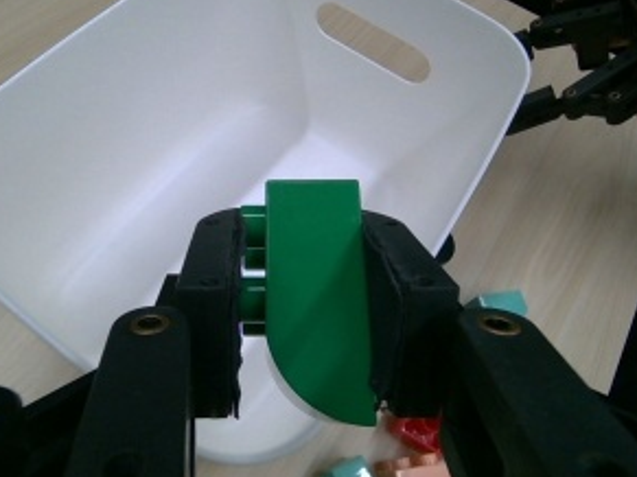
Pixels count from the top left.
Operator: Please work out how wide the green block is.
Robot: 2.0 centimeters
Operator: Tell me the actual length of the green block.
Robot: 5.0 centimeters
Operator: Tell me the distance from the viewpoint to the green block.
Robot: 9.4 centimeters
